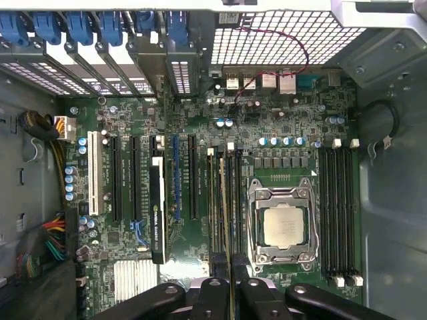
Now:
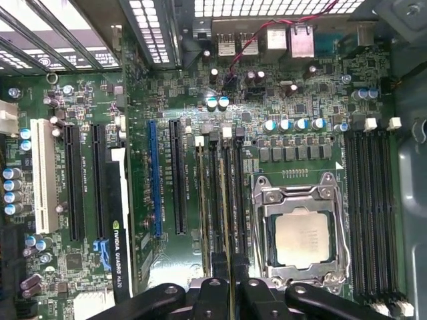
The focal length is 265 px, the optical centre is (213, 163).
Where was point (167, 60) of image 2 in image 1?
[189, 91]
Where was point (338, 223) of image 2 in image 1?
[311, 216]
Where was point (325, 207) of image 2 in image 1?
[302, 203]
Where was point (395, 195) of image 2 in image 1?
[355, 196]
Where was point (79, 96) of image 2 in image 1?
[121, 114]
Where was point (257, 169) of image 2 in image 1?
[252, 173]
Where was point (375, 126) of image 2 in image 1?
[340, 145]
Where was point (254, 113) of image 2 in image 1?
[251, 131]
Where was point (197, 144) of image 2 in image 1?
[208, 154]
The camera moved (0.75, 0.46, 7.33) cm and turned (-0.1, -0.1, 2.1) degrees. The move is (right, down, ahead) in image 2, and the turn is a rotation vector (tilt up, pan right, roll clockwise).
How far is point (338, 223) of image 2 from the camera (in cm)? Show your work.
Same point in image 1: (311, 216)
Lens distortion: small
With the camera's turn undone = (311, 216) rotated by (0.1, 0.1, -2.1) degrees = (313, 212)
Parallax in x = 313 - 338 = -25 px
Pixels from centre = 313 - 213 = 100 px
Depth = (focal length * move right - pixels from centre * move ahead) / parallax = (265 * 0.75 - 100 * 7.33) / (-25) = (198.75 - 733) / (-25) = -534.25 / (-25) = 21.4 cm
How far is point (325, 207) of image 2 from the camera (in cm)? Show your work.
Same point in image 1: (302, 203)
Lens distortion: small
With the camera's turn undone = (302, 203) rotated by (0.1, 0.1, -2.1) degrees = (304, 199)
Parallax in x = 304 - 325 = -21 px
Pixels from centre = 304 - 213 = 91 px
Depth = (focal length * move right - pixels from centre * move ahead) / parallax = (265 * 0.75 - 91 * 7.33) / (-21) = (198.75 - 667.03) / (-21) = -468.28 / (-21) = 22.3 cm
